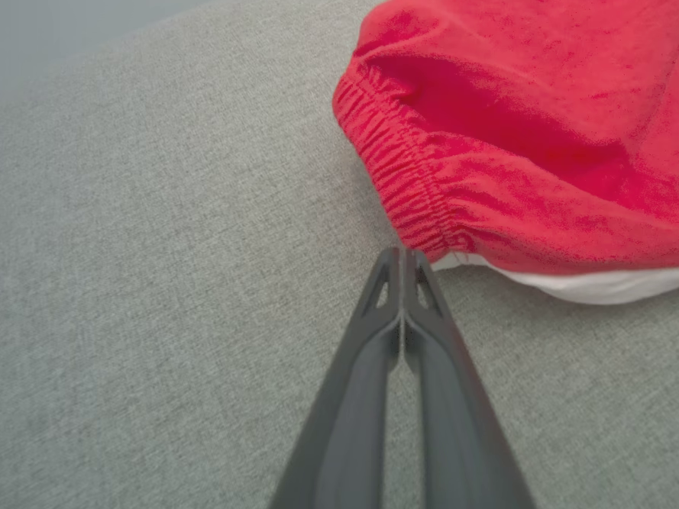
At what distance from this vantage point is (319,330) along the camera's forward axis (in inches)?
5.68

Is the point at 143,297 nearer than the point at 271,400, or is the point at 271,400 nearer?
the point at 271,400

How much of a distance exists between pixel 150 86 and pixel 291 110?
11.2 centimetres

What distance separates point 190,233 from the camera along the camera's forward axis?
17.9 centimetres

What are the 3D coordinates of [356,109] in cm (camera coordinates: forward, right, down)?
(12.8, 0.6, -5.1)

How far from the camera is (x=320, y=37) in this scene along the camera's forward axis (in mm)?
246

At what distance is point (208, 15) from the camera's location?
0.309 metres

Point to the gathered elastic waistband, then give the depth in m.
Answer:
(398, 169), 0.118 m

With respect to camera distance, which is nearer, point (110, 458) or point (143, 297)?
point (110, 458)

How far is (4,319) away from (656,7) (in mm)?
324

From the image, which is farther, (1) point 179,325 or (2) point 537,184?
(1) point 179,325

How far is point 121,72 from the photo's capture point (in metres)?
0.277

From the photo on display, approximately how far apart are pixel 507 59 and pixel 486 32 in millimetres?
15

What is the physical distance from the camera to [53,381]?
157 mm

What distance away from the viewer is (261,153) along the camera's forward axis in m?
0.196

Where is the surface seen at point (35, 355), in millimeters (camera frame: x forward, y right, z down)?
(164, -123, 41)

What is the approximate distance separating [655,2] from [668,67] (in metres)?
0.038

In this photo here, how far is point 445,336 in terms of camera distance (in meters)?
0.074
